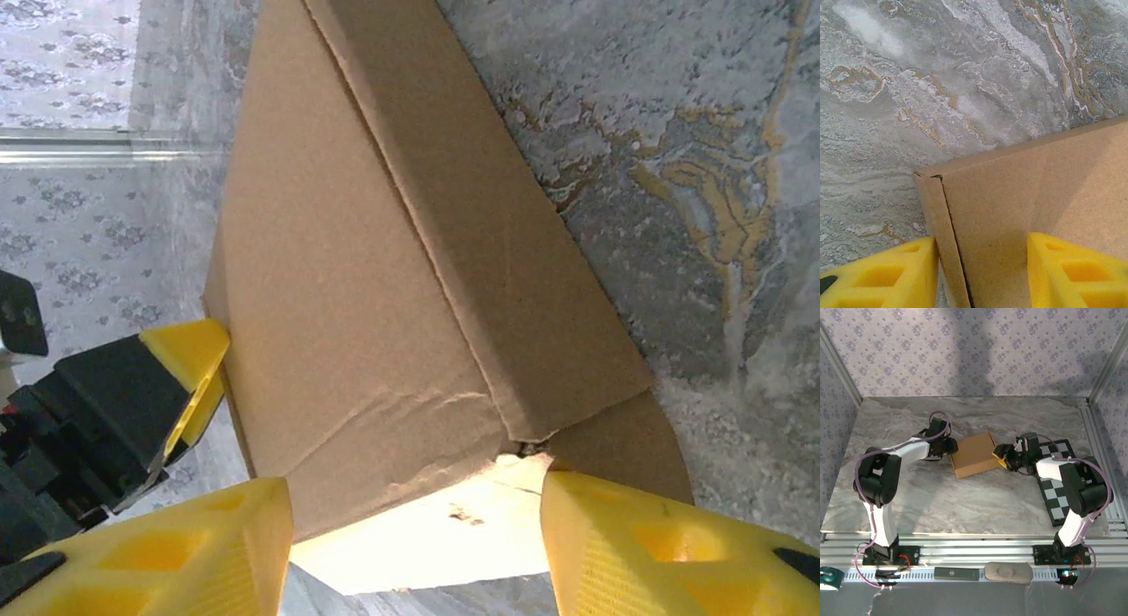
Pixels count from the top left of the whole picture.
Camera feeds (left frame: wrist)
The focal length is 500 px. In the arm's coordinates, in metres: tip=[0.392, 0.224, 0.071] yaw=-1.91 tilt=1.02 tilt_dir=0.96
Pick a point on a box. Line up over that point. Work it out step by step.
Box: pixel (370, 281)
Going straight down, the gripper lands at: (475, 475)
Error right in the image ≈ -0.036 m
Error up in the image ≈ 0.035 m
Image right, in the arm's axes = (cos(yaw), sin(yaw)) = (cos(-1.91), sin(-1.91)) = (-0.333, -0.943)
Image up, in the arm's axes = (-sin(yaw), cos(yaw)) = (0.943, -0.333)
Move = error right · image right + error up · image up = -0.036 · (-0.333, -0.943) + 0.035 · (0.943, -0.333) = (0.045, 0.022) m
Target = tip + move = (0.392, 0.224) + (0.045, 0.022) = (0.437, 0.246) m
Length of the move = √(0.045² + 0.022²) = 0.050 m
Lined up to begin with (within 0.02 m)? 0.050 ≥ 0.02, so no
